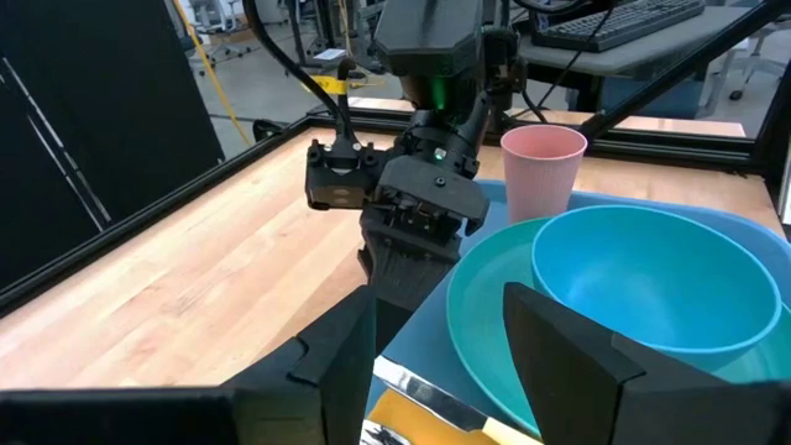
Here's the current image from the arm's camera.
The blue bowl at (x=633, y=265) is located 291 mm from the end effector's fingertips.
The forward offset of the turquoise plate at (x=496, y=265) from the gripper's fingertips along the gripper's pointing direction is 256 mm.
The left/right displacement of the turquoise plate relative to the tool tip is 83 mm right.
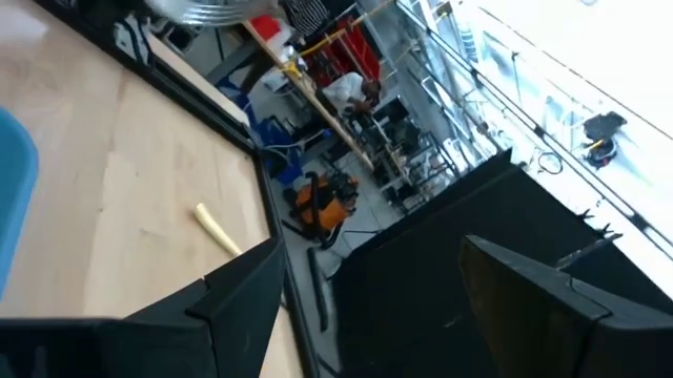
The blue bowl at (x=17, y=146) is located 348 mm from the end effector's fingertips.
